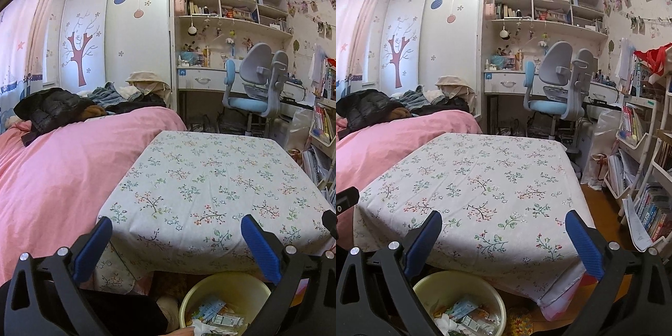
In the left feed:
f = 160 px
What's farther from the viewpoint: the spot at (195, 134) or the pink cover at (48, 186)?
spot at (195, 134)

depth from camera for the pale yellow bin at (231, 282)
(in centimetres) Leave out the unit.
30.9

For the log: distance between the pink cover at (48, 186) and the pale yellow bin at (231, 282) (centimetres)? Leave out the unit.
48.5

Camera distance of the spot at (41, 164) (centimetres)? Leave out the unit.
34.8

